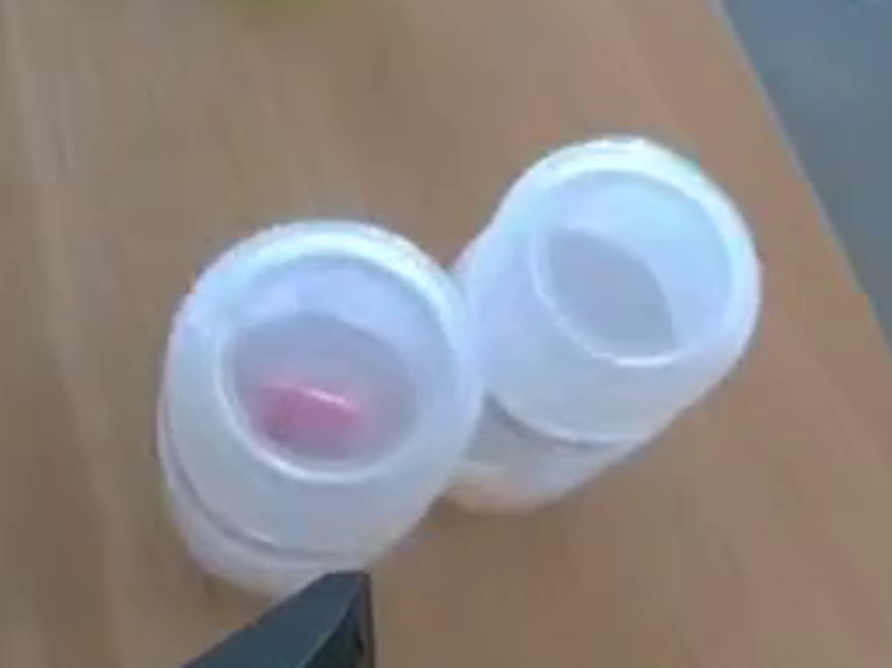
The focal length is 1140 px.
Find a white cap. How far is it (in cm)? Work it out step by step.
Location: (316, 389)
Endpoints: (275, 549), (365, 226)
Span in pixels = √((365 - 275)² + (549 - 226)²) = 335 px
Actual span ≈ 3.6 cm
Depth = focal length × actual span / span in pixels = 1140 × 3.6 / 335 = 12.3 cm
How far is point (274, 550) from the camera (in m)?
0.128
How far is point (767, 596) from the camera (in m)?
0.193
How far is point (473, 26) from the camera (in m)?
0.203
